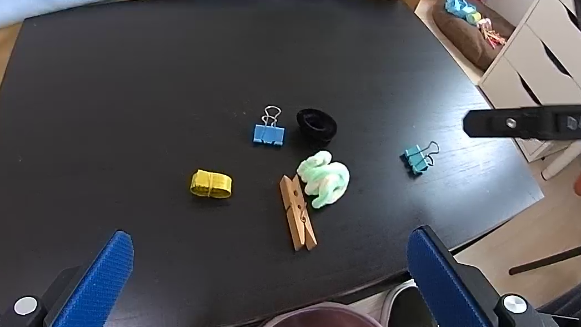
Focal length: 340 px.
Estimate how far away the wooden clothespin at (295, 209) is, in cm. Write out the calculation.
True size ≈ 5.9 cm
Opposite edges: (286, 176), (306, 249)
Size in the image = sqrt((306 - 286)^2 + (249 - 176)^2) = 76 px
Distance from the camera = focal length * true size / size in the image = 340 * 5.9 / 76 = 26.4 cm
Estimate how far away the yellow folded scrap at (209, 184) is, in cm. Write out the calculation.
True size ≈ 3.1 cm
Opposite edges: (190, 181), (232, 189)
Size in the image = sqrt((232 - 190)^2 + (189 - 181)^2) = 43 px
Distance from the camera = focal length * true size / size in the image = 340 * 3.1 / 43 = 24.5 cm
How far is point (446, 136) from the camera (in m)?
0.344
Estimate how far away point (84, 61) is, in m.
0.322
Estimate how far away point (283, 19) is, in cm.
41.9
